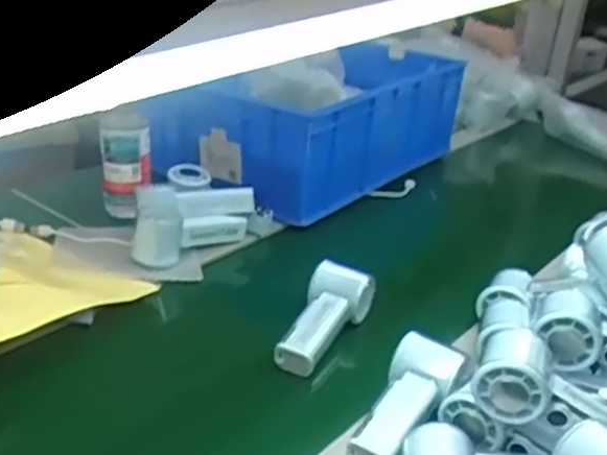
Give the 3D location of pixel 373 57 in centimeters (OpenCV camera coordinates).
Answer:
(13.0, -31.7, 136.9)

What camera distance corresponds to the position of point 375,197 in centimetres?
113.3

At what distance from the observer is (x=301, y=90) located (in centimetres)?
119.8

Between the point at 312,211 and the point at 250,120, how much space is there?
0.154 meters

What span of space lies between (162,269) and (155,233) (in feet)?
0.147

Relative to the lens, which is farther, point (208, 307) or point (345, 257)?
point (345, 257)

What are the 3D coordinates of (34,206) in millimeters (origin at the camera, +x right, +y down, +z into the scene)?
(-411, -33, 1108)

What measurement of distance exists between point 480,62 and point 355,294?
1014mm

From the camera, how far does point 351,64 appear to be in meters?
1.383

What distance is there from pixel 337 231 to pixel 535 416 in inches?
22.49

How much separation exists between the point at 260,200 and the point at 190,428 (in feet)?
1.089

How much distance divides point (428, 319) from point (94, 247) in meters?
0.592

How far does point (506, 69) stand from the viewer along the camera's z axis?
1589mm

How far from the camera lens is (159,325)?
2.853 feet

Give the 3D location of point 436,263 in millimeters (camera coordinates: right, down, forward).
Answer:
(220, 60, 1222)

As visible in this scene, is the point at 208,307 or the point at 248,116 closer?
the point at 208,307

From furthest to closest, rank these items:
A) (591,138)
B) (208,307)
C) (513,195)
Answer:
(513,195)
(591,138)
(208,307)

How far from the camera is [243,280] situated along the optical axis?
97.4 centimetres

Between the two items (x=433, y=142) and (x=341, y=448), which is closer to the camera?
(x=341, y=448)

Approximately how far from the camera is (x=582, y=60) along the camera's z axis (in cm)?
217.3

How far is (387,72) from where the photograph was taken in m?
1.383

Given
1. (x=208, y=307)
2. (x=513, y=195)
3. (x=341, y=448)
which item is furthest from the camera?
(x=513, y=195)

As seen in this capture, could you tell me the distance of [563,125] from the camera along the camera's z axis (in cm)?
157.7
